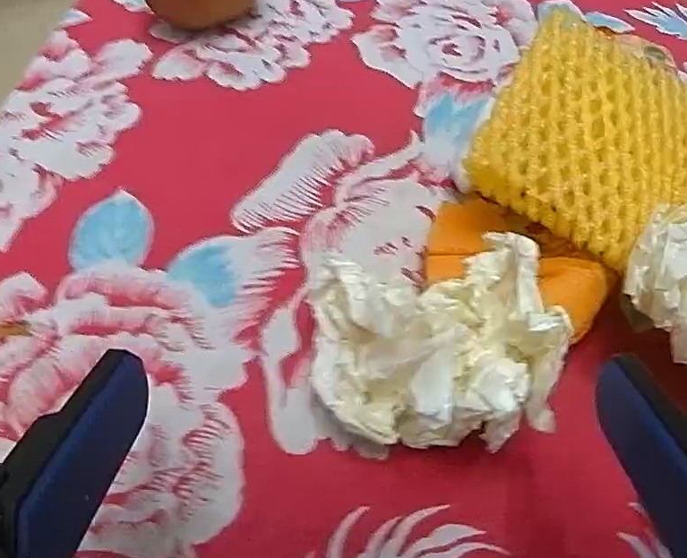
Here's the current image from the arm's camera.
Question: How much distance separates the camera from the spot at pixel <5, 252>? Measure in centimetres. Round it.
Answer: 19 cm, roughly.

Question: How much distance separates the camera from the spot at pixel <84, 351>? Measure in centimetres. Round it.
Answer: 17 cm, roughly.

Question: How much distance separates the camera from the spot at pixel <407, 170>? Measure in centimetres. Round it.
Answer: 22 cm, roughly.

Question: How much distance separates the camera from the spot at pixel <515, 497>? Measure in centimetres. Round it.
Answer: 15 cm, roughly.

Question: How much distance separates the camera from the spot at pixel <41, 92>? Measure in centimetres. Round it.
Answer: 24 cm, roughly.

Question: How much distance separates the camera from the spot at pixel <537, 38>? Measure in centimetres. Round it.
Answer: 17 cm, roughly.

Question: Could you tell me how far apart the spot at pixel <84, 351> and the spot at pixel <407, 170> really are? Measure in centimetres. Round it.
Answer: My estimate is 14 cm.

